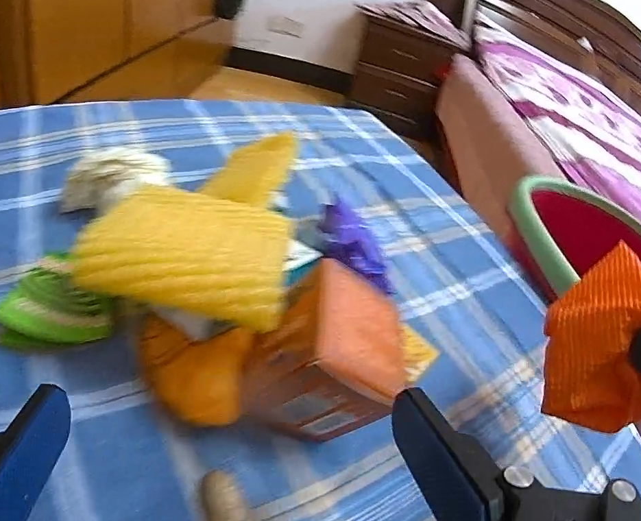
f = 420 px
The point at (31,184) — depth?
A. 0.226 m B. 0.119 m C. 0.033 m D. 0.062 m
A. 0.226 m
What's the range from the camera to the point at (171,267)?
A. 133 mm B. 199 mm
A. 133 mm
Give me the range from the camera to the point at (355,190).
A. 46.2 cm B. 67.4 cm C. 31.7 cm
C. 31.7 cm
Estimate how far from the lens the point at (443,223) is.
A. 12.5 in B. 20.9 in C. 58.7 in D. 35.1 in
A. 12.5 in
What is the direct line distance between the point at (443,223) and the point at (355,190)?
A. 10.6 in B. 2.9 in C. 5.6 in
B. 2.9 in
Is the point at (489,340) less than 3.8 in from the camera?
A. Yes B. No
B. No
